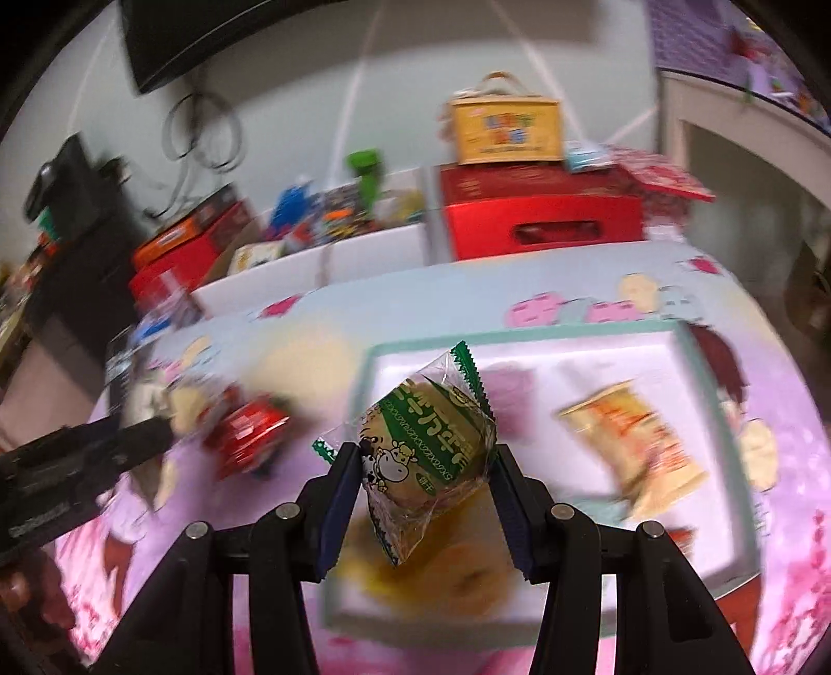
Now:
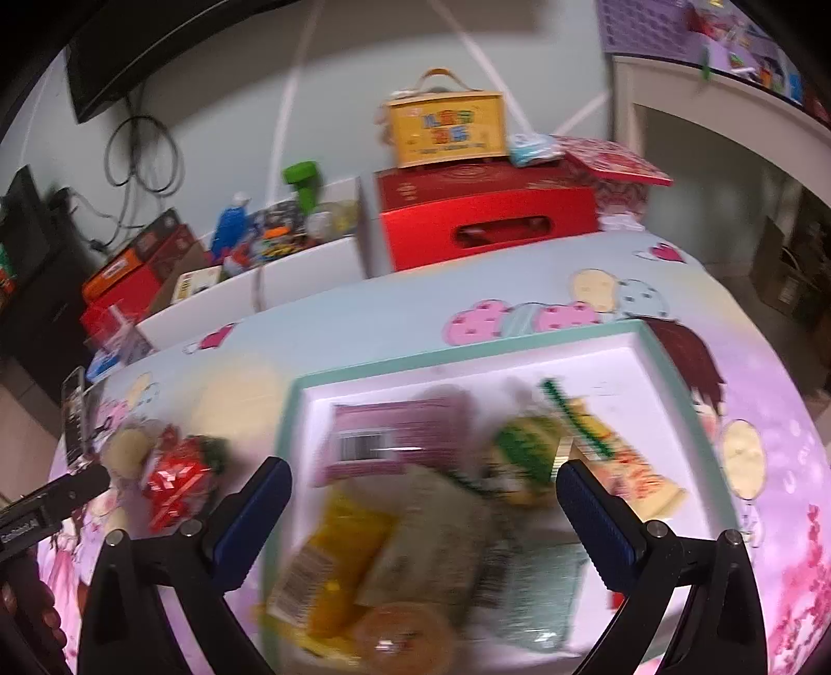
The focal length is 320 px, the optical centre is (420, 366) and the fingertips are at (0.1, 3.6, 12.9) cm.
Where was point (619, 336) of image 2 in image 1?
[661, 333]
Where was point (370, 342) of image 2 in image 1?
[438, 321]
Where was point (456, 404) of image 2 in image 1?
[519, 378]
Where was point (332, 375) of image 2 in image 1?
[406, 346]
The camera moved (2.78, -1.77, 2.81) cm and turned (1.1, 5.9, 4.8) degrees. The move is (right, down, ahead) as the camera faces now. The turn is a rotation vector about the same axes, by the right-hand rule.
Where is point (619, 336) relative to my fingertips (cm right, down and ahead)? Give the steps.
Match in image 1: (661, 333)
Lens distortion: too large to triangulate
Depth by eye ≈ 22.6 cm
Right of the camera ≈ 16.3 cm
Down from the camera ≈ -2.4 cm
From the fingertips = (right, down, depth) - fingertips = (16.3, -2.4, 22.6) - (0.1, 3.6, 12.9) = (16.2, -6.0, 9.7) cm
Between the fingers? no
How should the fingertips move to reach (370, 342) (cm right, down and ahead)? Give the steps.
Match in image 1: (438, 321)
Lens distortion: small
With the camera's turn undone = (438, 321) rotated by (-1.1, -5.9, -4.8) degrees = (401, 327)
Disparity in x = 401 - 370 = 31 px
Pixels from centre = 401 - 420 = -19 px
Depth = (focal length × move right - pixels from centre × move ahead) / disparity = (320 × 2.78 - (-19) × 2.81) / 31 = (889.6 - (-53.39)) / 31 = 942.99 / 31 = 30.4 cm
Right of the camera = (x - centre x) × depth / focal length = (370 - 420) × 30.4 / 320 = -4.8 cm
Down from the camera = (y - centre y) × depth / focal length = (342 - 366) × 30.4 / 320 = -2.3 cm
From the fingertips = (right, down, depth) - fingertips = (-4.8, -2.3, 30.4) - (0.1, 3.6, 12.9) = (-4.9, -5.9, 17.5) cm
Between the fingers? no
